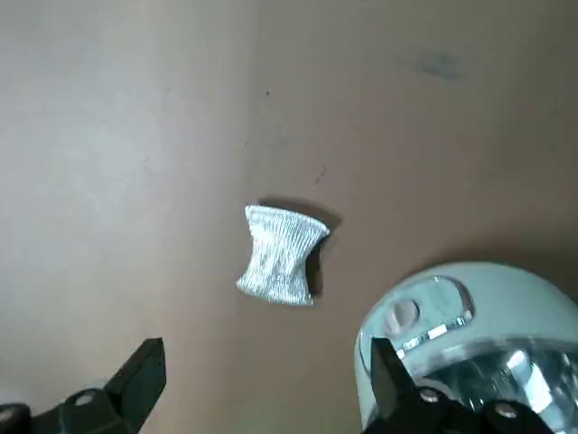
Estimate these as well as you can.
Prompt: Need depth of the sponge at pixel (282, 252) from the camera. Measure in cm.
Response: Roughly 39.5cm.

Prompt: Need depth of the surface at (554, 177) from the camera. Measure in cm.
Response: Roughly 34.1cm.

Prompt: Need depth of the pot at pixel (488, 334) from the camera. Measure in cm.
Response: Roughly 27.2cm.

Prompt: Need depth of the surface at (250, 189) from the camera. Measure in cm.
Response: Roughly 38.6cm.

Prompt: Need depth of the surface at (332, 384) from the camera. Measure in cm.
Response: Roughly 47.6cm.

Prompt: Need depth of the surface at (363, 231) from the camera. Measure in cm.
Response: Roughly 38.7cm.

